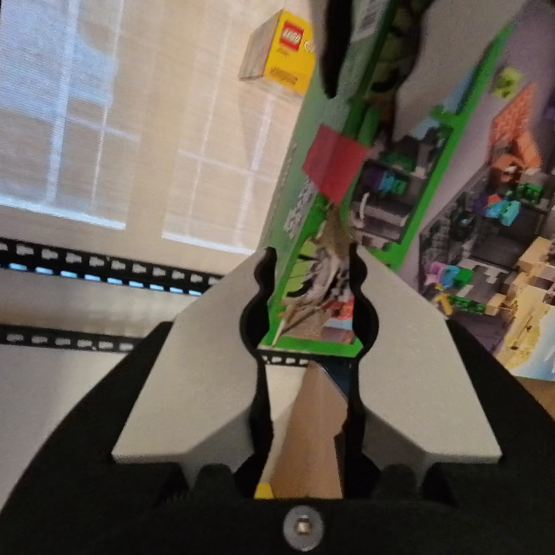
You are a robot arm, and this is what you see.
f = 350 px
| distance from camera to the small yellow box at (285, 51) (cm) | 35.4 |
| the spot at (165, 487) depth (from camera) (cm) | 6.2 |
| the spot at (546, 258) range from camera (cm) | 20.4 |
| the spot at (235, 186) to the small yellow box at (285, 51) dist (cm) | 27.3 |
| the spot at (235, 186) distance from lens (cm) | 60.6 |
